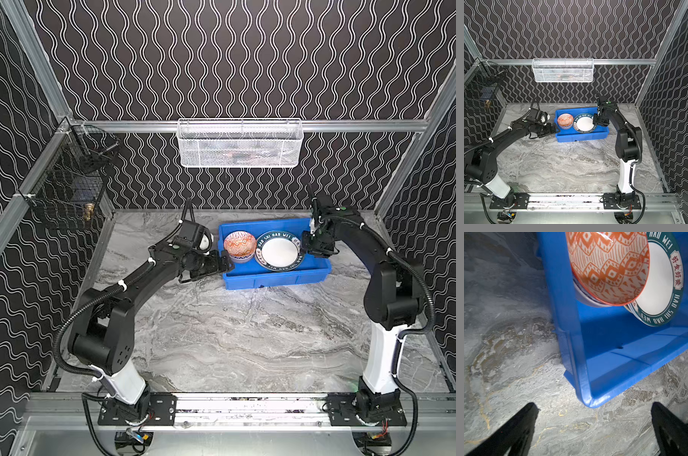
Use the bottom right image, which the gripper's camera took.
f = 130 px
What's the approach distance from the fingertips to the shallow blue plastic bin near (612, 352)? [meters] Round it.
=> 0.15 meters
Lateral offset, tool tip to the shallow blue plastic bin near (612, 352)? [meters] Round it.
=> right: 0.04 meters
